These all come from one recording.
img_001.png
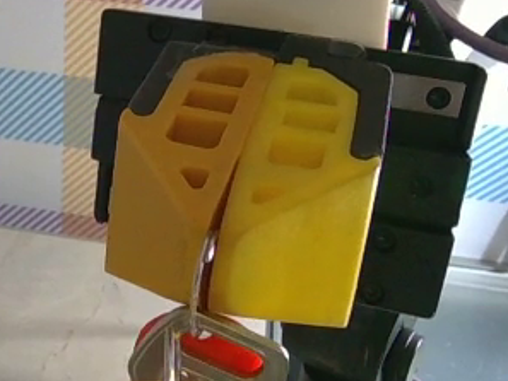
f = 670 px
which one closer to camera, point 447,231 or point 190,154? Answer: point 190,154
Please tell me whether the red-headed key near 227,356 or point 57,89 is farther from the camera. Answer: point 57,89
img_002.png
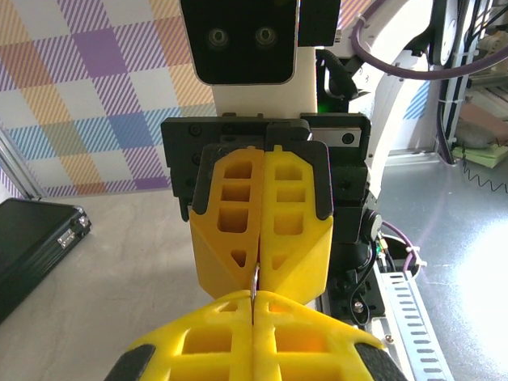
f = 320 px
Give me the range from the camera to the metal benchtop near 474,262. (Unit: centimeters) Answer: approximately 46.1 centimetres
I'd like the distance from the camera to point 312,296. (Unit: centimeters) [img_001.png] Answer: approximately 11.9 centimetres
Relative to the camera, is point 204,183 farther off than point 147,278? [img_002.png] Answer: no
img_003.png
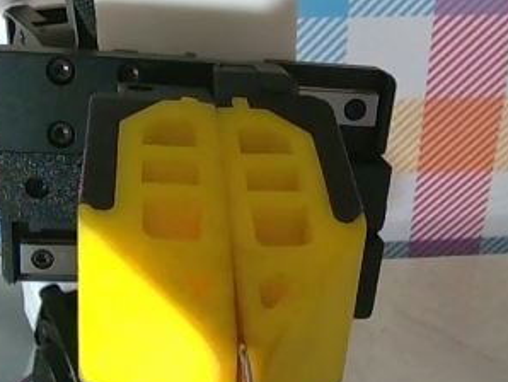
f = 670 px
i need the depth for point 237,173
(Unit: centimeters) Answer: approximately 12.1 centimetres
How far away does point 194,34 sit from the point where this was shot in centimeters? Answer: approximately 16.5 centimetres
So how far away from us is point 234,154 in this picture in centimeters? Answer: approximately 12.5 centimetres
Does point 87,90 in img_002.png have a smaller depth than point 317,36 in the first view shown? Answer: no
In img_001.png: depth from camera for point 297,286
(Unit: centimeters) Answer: approximately 11.6 centimetres
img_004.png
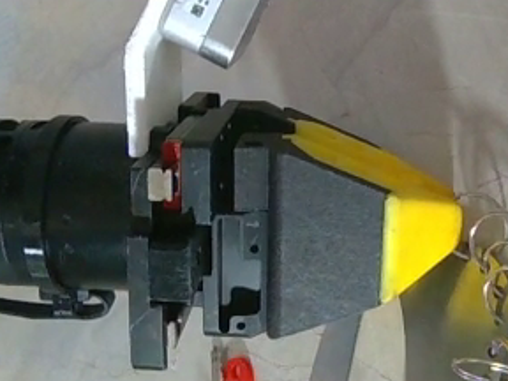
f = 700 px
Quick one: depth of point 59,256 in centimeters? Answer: approximately 20.9 centimetres
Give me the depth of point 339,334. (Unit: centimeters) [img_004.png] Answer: approximately 27.6 centimetres
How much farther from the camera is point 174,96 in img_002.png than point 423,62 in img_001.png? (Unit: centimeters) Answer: 50.9 centimetres
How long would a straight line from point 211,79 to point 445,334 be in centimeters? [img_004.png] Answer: approximately 20.4 centimetres
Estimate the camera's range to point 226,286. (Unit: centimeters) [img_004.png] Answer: approximately 20.6 centimetres
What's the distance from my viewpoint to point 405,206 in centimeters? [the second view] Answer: approximately 57.6 centimetres
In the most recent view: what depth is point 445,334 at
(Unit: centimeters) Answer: approximately 23.6 centimetres
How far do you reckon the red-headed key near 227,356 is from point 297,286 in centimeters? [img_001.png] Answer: approximately 1.6 centimetres
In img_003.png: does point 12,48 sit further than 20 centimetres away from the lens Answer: no
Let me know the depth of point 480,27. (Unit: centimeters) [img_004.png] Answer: approximately 24.6 centimetres
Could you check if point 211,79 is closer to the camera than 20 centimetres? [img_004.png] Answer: no
